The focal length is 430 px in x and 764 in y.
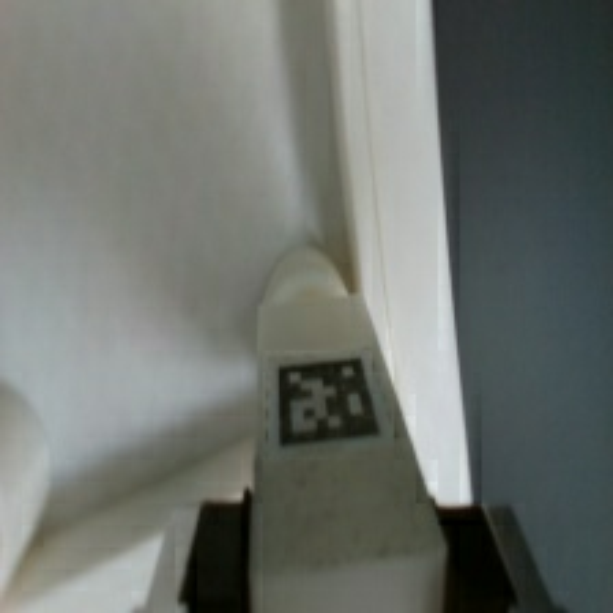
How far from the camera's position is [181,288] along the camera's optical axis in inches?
6.02

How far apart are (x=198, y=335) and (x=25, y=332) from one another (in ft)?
0.19

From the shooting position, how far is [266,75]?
0.479 feet

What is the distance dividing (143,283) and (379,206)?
83 millimetres

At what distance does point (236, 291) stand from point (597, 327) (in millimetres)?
143

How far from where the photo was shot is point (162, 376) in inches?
6.15

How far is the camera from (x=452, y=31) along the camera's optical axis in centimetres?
15.3

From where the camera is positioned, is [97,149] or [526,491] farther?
[526,491]

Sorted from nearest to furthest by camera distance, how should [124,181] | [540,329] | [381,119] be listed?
[381,119]
[124,181]
[540,329]

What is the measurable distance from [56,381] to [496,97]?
0.551ft

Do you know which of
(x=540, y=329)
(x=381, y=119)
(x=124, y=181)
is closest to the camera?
(x=381, y=119)

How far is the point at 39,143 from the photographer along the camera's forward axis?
5.62 inches

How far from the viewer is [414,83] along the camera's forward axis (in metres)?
0.12

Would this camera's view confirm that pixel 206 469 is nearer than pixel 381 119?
No

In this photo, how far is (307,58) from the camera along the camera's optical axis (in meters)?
0.15

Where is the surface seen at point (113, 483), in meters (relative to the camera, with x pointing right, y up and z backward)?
(-0.073, -0.037, -0.160)

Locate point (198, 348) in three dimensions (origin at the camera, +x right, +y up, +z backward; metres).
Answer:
(-0.041, -0.010, -0.156)

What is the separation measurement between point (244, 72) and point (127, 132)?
0.134 ft

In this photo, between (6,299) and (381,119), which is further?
(6,299)

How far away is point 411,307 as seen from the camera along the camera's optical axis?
0.14 meters

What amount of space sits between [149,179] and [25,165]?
40 mm

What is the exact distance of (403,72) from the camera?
125 mm

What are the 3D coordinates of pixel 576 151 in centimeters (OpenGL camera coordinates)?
(10.0, 3.2, -16.3)
